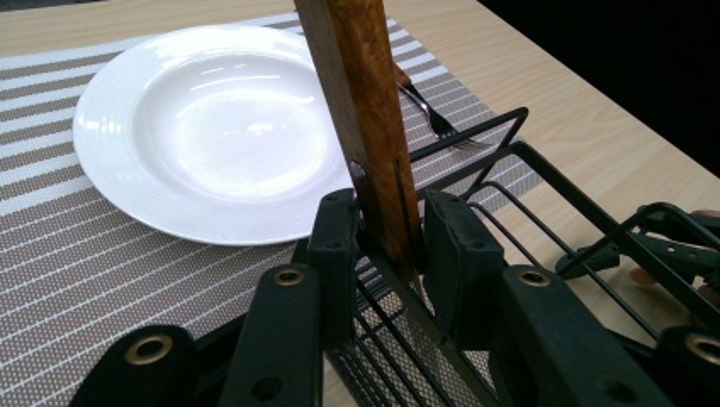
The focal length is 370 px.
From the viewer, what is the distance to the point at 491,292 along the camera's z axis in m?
0.077

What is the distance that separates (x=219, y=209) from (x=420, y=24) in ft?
1.119

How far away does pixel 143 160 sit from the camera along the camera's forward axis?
226 mm

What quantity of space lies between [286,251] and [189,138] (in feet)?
0.364

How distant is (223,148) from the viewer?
0.862 feet

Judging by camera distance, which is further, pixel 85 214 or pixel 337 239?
pixel 85 214

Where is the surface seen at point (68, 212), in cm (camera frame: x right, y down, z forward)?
(-17.6, 0.5, 22.1)

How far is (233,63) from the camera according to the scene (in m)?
0.293

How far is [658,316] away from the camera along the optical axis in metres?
0.258

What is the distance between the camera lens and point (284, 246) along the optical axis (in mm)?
236

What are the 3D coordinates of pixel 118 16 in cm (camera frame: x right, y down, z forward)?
(-22.4, -17.4, 33.8)

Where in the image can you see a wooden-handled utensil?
[360, 109]

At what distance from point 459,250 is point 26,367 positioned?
0.707ft

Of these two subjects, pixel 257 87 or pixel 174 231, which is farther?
pixel 257 87

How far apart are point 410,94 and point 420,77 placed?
0.040 metres

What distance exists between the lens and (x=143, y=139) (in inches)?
9.37

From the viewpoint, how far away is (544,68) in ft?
1.404

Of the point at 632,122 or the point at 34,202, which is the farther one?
the point at 632,122
